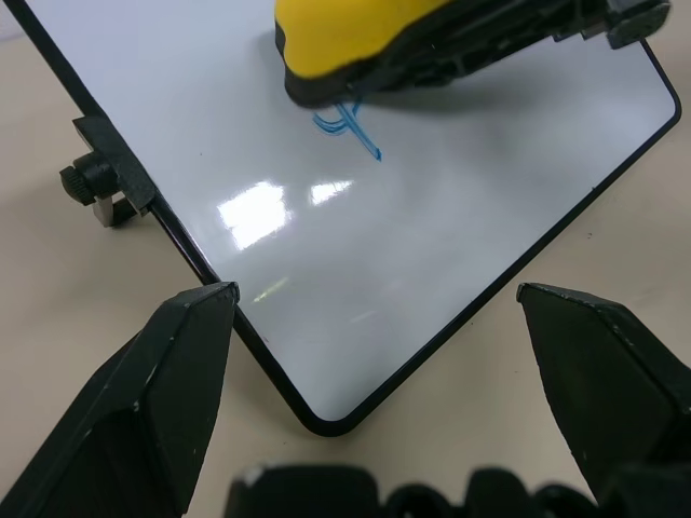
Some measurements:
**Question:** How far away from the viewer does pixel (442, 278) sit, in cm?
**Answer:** 16.4 cm

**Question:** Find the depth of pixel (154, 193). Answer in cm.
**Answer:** 13.1 cm

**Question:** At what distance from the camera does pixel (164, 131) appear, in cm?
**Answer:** 13.7 cm

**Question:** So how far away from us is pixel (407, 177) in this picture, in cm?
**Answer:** 16.7 cm

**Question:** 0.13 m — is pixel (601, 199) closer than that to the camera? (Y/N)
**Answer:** N

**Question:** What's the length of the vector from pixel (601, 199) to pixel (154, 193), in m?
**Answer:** 0.197 m

